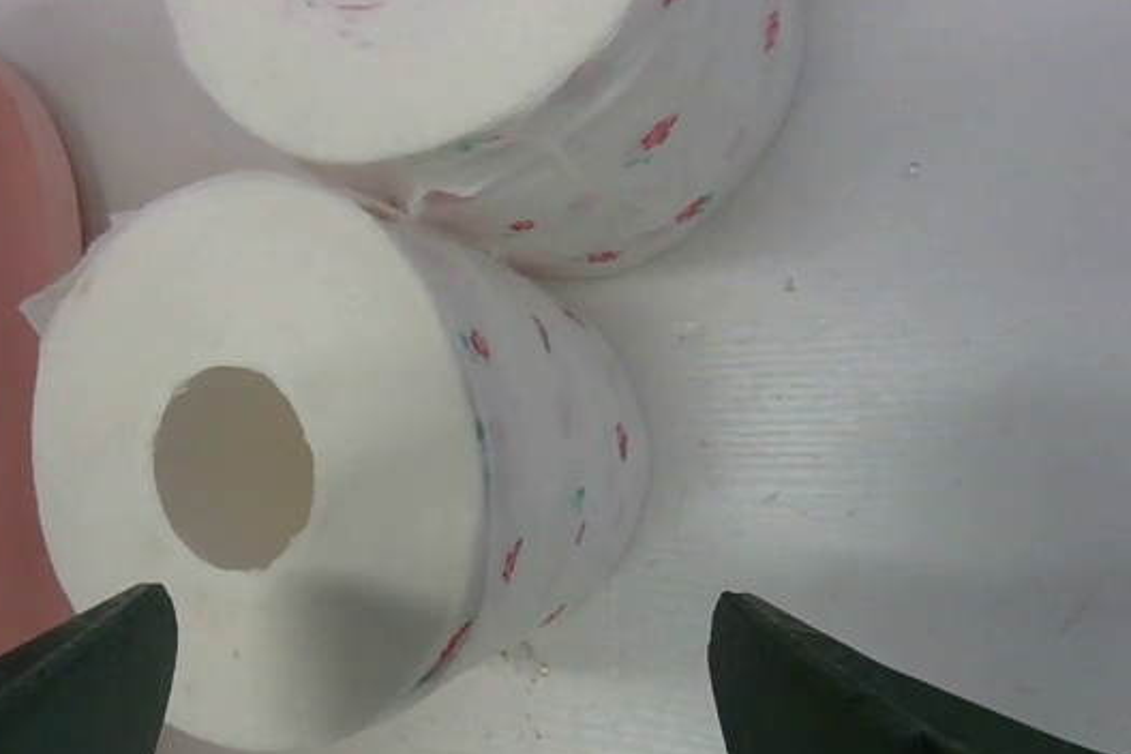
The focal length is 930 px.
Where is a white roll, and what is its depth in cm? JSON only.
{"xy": [341, 446], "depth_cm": 16.6}
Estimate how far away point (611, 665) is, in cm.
26.5
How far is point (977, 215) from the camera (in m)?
0.222
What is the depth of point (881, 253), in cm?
23.1
